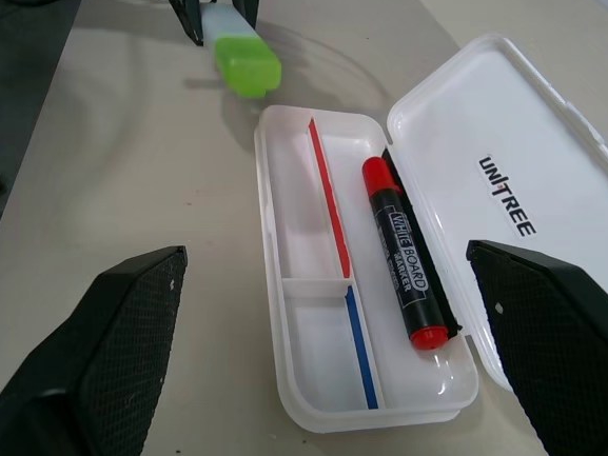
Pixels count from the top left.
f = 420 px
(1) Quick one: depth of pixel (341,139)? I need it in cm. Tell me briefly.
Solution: Somewhere near 29.1 centimeters.
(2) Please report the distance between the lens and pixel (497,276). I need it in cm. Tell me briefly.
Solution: Estimated at 9.1 centimeters.
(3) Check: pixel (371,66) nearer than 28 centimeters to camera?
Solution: nope
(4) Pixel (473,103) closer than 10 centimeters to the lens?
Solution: nope
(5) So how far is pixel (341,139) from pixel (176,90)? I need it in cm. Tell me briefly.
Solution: 12.4 centimeters
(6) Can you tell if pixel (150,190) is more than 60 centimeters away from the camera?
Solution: nope
